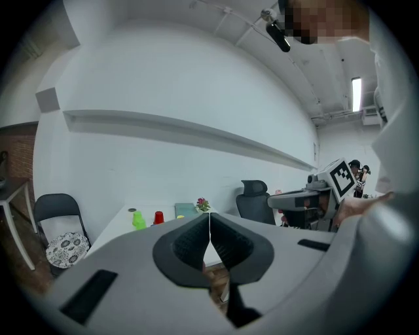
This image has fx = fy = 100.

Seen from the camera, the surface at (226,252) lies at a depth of 7.2 centimeters.
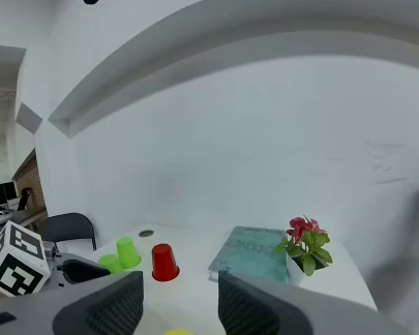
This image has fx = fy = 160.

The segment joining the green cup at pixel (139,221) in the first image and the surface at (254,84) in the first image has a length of 180.2 centimeters.
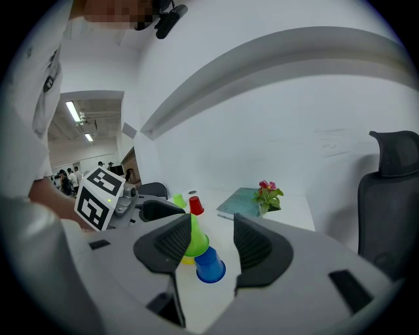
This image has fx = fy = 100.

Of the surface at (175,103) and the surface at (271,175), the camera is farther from the surface at (175,103).
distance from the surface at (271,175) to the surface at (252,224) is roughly 47.4 centimeters
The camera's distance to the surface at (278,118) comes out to 38.9 centimeters.
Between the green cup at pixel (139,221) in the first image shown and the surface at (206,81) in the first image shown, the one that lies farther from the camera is the surface at (206,81) in the first image shown.
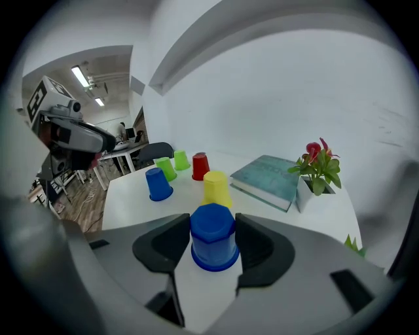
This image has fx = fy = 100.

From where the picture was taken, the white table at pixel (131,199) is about 25.4 centimeters away.
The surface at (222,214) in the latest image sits 9.9 centimeters from the camera.
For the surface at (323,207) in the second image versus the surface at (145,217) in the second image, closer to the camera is the surface at (323,207) in the second image.
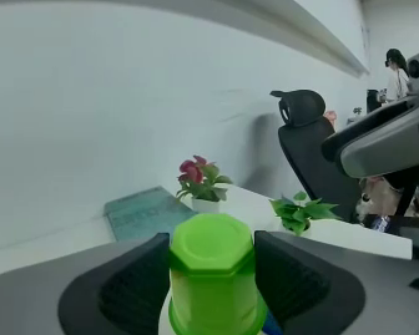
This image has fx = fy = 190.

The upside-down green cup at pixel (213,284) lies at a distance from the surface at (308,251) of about 4.8 centimeters.
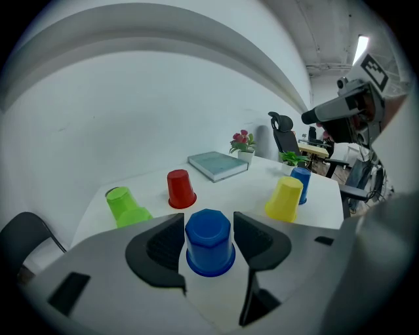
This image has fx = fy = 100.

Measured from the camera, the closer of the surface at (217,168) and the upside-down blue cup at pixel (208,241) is the upside-down blue cup at pixel (208,241).
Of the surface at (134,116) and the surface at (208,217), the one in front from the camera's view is the surface at (208,217).
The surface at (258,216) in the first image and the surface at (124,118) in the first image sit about 148.1 centimeters from each other.
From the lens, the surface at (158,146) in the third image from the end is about 105.4 centimeters away.
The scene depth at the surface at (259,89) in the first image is 108.0 centimeters.
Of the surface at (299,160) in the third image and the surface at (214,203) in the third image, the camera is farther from the surface at (214,203) in the third image.
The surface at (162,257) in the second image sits 30.9 centimeters from the camera.
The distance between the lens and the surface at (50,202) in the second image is 82.0 centimeters.
